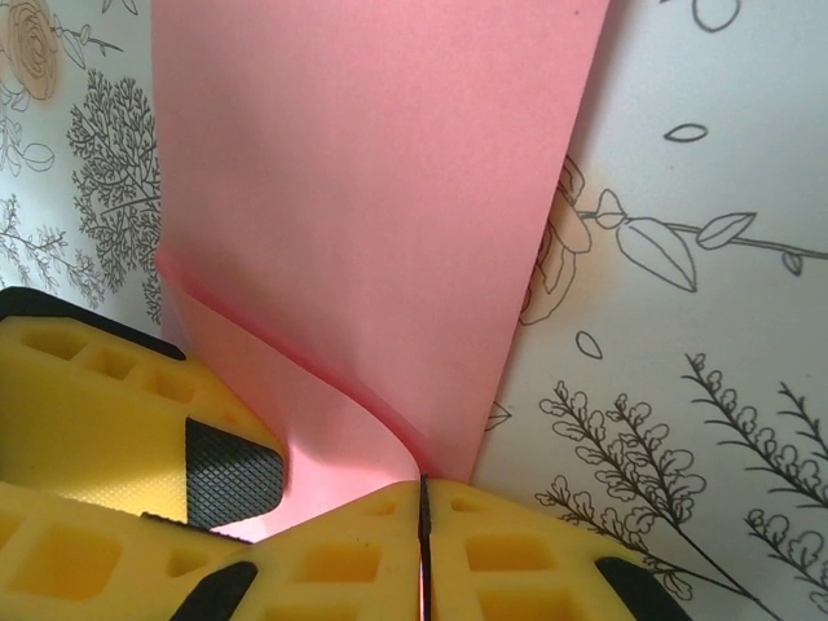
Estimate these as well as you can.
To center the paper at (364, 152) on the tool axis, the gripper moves 1.0 centimeters left and 6.0 centimeters up.
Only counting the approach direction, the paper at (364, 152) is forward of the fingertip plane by 1.7 centimeters.
